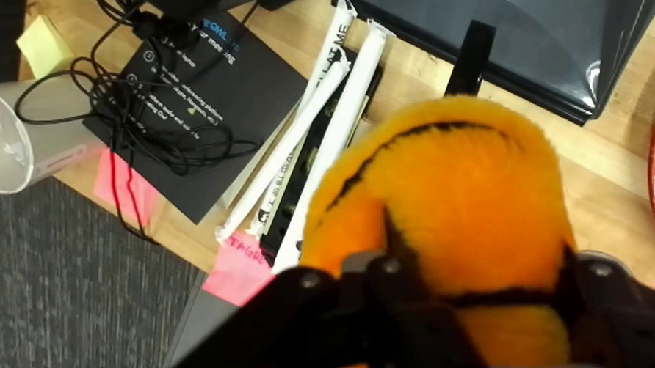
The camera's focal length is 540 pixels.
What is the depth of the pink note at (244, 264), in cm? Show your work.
Real size ~ 7.5 cm
Opposite edges: (227, 301), (256, 241)
Apparent size = sqrt((256 - 227)**2 + (301 - 241)**2) = 67 px
Distance = focal length * real size / apparent size = 540 * 7.5 / 67 = 60.4 cm
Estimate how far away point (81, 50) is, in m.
0.558
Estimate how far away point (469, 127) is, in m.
0.160
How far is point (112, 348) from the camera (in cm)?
247.0
